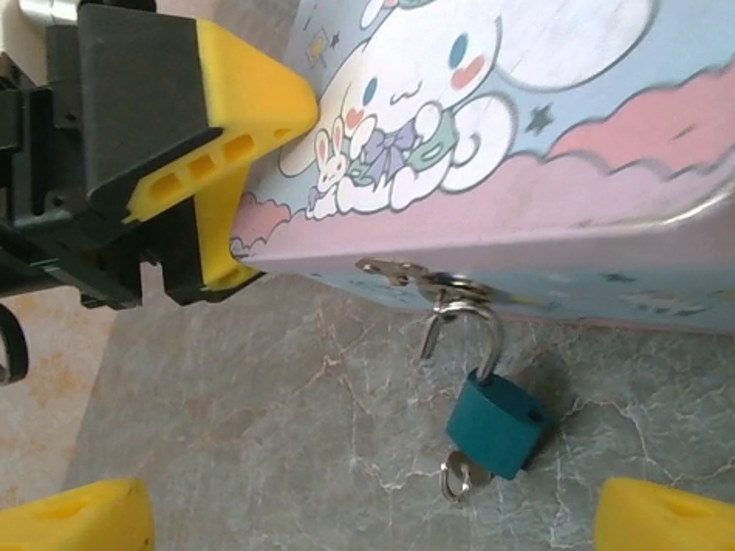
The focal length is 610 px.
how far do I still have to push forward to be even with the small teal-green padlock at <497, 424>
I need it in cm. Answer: 5.8 centimeters
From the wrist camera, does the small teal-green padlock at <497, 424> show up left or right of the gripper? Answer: Right
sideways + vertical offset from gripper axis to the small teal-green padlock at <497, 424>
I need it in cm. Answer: 3.3 centimeters right, 3.1 centimeters down
